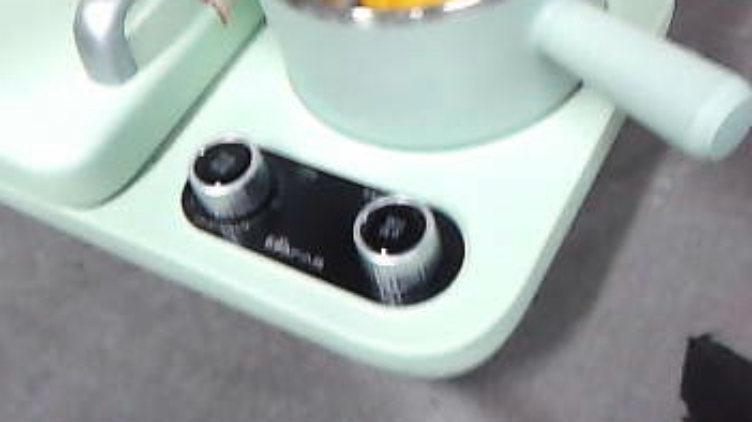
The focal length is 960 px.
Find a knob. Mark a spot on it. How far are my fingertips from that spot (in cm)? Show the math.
Where the fingertips would meet: pixel (331, 372), depth ≈ 12.3 cm
Knob: pixel (395, 228), depth ≈ 38.0 cm
Ahead = object depth - fingertip depth = 38.0 - 12.3 = 25.7 cm
Right of the fingertips ≈ 2.7 cm
Down from the fingertips ≈ 0.5 cm
Distance = sqrt(ahead^2 + right^2 + down^2) = sqrt(25.7^2 + 2.7^2 + 0.5^2) = 25.8 cm
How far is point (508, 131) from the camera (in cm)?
41.8
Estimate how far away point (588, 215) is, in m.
0.451
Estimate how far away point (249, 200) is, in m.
0.415
